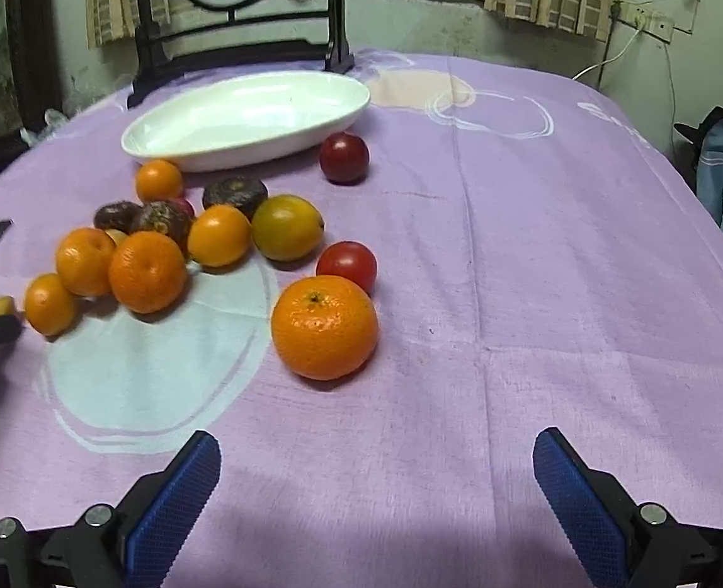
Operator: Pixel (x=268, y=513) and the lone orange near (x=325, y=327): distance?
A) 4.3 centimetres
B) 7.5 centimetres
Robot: B
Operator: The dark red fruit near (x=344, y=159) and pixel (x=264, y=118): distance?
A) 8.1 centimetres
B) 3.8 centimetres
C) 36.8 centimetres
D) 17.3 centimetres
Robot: D
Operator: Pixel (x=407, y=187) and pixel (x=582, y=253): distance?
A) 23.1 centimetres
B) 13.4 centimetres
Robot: B
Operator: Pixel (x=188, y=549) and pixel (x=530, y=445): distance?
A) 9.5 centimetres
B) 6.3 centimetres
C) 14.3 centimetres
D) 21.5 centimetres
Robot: C
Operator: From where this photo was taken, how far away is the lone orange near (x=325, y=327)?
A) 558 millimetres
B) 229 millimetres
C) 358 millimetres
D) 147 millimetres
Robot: D
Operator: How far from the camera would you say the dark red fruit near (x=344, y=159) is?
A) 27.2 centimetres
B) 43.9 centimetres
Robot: A
